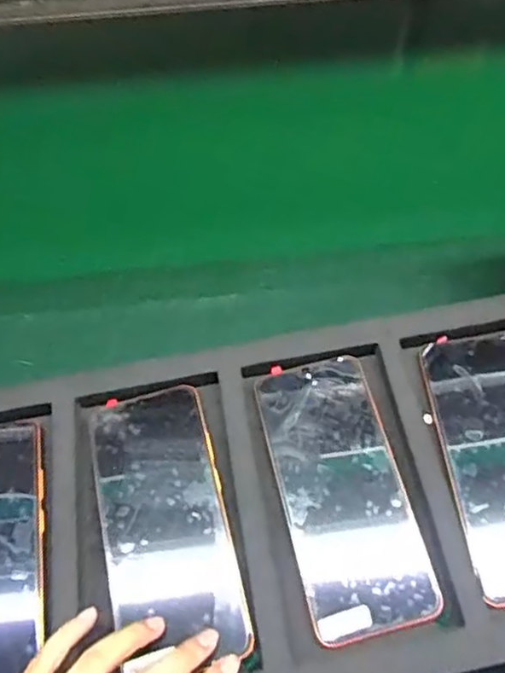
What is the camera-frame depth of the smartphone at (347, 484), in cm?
42.8
